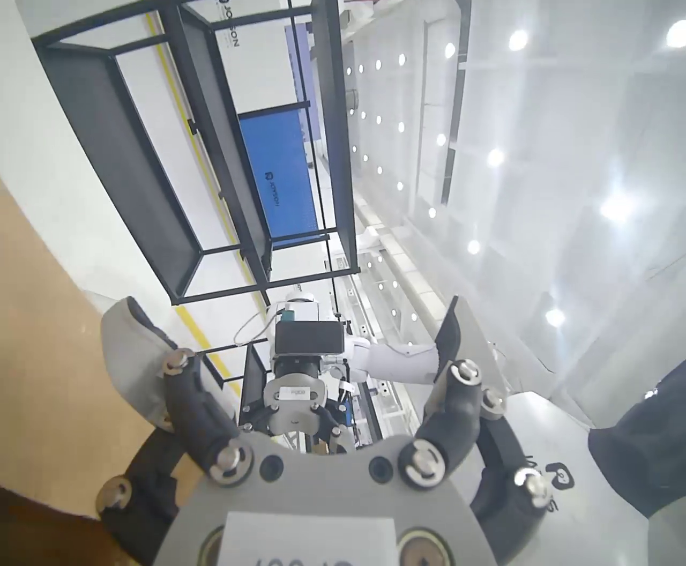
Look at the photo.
Of the spot at [367, 68] and the spot at [312, 259], which one is farther from the camera?
The spot at [367, 68] is more distant.
Find the depth of the spot at [214, 129]. Give it in m. Roughly is fine.
Estimated at 0.6 m.
What's the depth of the spot at [592, 327] in this frame (m)? Roughly is fine.
Somewhere near 3.5 m.
Depth to the spot at [431, 256], please. Give it in m. Roughly is fine.
Looks like 5.6 m.
Determine whether the spot at [376, 240] or the spot at [571, 104] is closer to the camera.
The spot at [571, 104] is closest.
Tell me how far it is between the spot at [431, 256] and the spot at [571, 104]. Give it in m. Roughly is fine.
It comes to 3.2 m.
I want to know how far the spot at [214, 129] is from the spot at [592, 327]. Give it in m. Roughly is fine.
That's roughly 5.1 m.
